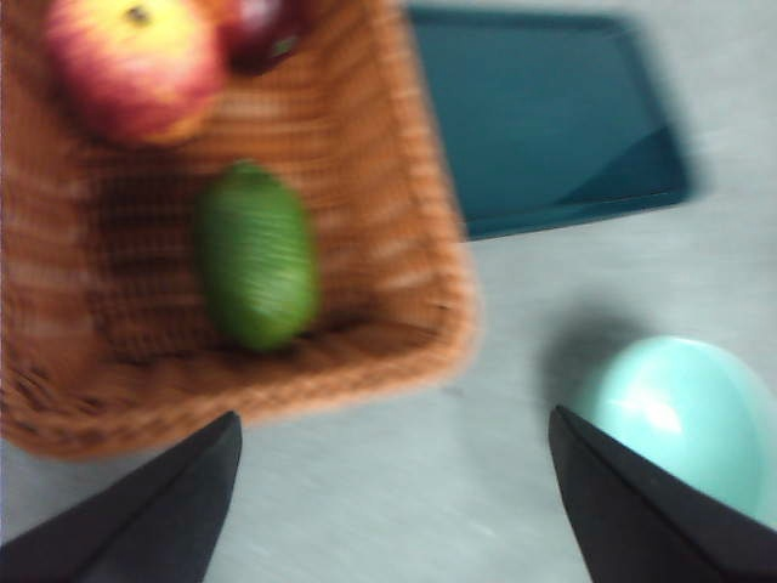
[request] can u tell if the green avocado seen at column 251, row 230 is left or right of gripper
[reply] left
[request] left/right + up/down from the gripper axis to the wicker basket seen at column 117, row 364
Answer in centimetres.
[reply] 13 centimetres to the left and 5 centimetres down
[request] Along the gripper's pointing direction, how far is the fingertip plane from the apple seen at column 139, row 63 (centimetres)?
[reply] ~13 centimetres
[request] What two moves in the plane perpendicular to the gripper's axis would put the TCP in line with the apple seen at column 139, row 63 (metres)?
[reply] 0.10 metres to the left and 0.08 metres up
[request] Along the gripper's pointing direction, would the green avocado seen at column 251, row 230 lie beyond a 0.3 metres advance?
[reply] no
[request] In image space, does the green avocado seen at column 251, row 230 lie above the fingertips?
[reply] yes
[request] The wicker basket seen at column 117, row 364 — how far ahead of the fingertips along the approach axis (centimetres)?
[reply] ~12 centimetres
